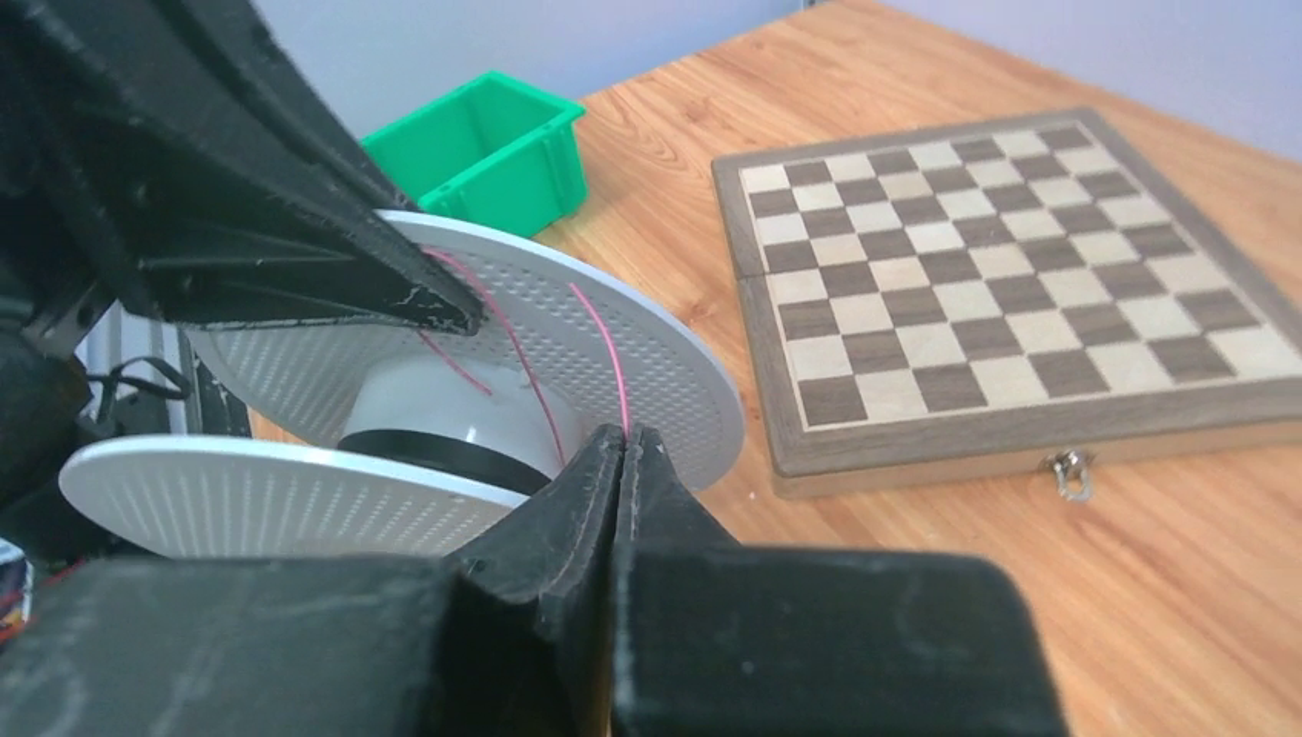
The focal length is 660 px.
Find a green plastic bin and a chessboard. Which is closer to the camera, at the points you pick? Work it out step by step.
Green plastic bin: pixel (462, 149), depth: about 54.3 cm
Chessboard: pixel (1006, 307), depth: about 37.4 cm
Comparison: 37.4 < 54.3
Closer: chessboard
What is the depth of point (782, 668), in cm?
3.0
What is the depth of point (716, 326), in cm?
42.9
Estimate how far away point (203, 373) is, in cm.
47.7
